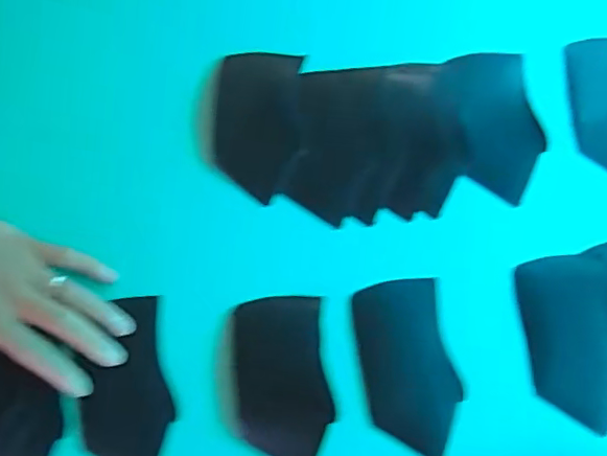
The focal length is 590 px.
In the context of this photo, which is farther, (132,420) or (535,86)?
(535,86)

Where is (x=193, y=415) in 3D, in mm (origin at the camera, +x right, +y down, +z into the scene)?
(-80, 136, 414)

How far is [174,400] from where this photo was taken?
1.368 feet

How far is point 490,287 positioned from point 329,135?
0.173 meters

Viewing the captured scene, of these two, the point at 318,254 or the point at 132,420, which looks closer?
the point at 132,420

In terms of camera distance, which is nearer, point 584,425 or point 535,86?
point 584,425

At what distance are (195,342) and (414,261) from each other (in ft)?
0.587

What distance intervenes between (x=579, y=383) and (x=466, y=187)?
170 millimetres

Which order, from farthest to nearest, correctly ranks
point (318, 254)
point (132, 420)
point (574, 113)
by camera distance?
1. point (574, 113)
2. point (318, 254)
3. point (132, 420)

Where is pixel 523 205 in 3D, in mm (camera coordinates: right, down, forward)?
(175, -17, 482)

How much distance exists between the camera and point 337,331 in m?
0.441

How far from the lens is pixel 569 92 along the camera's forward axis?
52.2 centimetres

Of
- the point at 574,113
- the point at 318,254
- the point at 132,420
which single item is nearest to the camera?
the point at 132,420

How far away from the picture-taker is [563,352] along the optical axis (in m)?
0.453

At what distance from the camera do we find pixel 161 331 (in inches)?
16.95

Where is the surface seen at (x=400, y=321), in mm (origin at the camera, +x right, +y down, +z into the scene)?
(73, 72, 446)

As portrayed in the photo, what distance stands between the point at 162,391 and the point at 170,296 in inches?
2.79

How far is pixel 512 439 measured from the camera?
0.431 meters

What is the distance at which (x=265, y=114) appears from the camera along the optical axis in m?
0.479

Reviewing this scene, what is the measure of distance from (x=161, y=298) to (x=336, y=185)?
0.534ft

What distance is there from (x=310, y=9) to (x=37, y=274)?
38.0 cm

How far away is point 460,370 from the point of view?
443mm

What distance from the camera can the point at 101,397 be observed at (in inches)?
16.13
